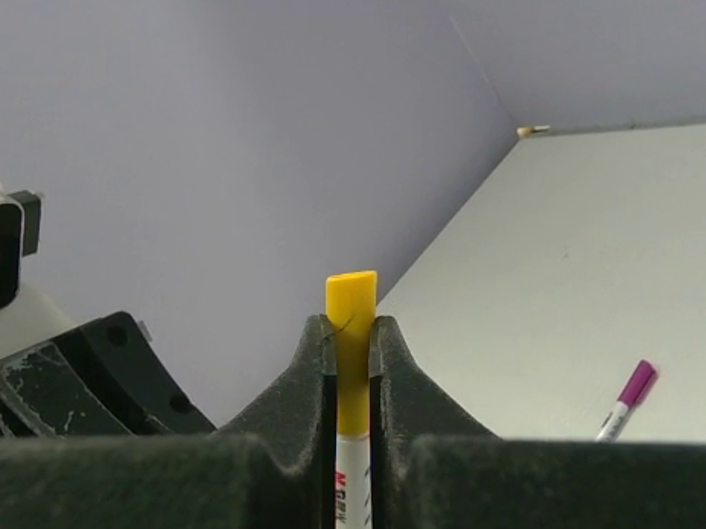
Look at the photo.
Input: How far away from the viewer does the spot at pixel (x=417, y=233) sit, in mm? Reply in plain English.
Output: The range from the camera to the spot at pixel (x=417, y=233) is 863 mm.
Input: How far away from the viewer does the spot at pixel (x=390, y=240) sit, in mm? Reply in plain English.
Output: The range from the camera to the spot at pixel (x=390, y=240) is 841 mm.
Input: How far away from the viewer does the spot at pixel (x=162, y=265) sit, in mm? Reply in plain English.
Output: The range from the camera to the spot at pixel (x=162, y=265) is 689 mm.
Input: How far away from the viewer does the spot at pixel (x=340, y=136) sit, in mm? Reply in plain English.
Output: The range from the camera to the spot at pixel (x=340, y=136) is 781 mm.
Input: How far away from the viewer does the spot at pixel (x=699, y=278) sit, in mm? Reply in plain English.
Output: The range from the camera to the spot at pixel (x=699, y=278) is 508 mm.
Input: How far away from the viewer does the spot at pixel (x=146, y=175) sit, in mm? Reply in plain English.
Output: The range from the camera to the spot at pixel (x=146, y=175) is 667 mm.
